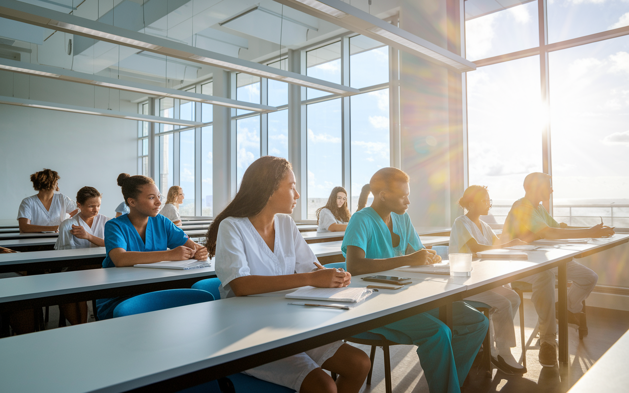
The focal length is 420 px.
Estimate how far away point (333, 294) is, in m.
1.37
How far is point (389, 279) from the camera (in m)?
1.62
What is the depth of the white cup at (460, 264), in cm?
173.4
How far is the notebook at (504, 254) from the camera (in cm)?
238.3
